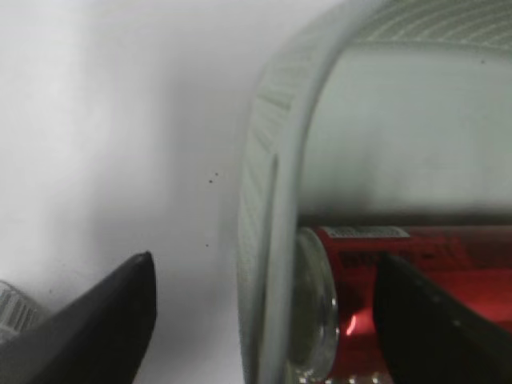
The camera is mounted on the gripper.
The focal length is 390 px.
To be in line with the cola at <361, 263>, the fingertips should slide 31 millimeters to the right.
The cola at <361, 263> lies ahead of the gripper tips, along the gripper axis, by 9 millimeters.
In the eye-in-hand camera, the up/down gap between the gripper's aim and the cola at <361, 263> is 3 millimeters up.
